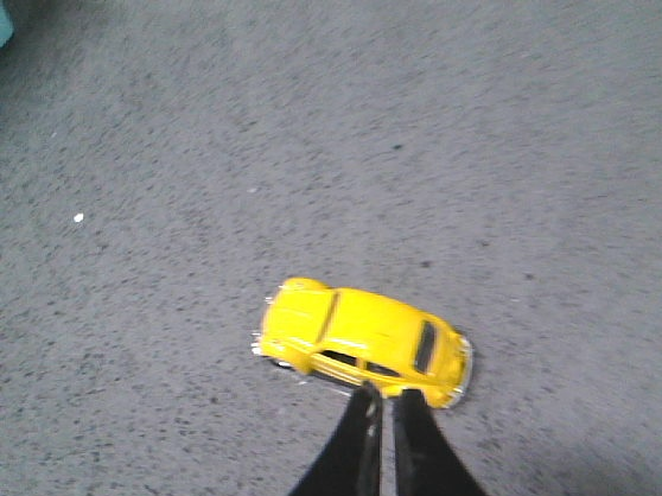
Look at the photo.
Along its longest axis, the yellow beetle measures 4.3 in.
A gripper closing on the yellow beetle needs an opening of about 1.8 in.
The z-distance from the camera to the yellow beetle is 10.9 in.
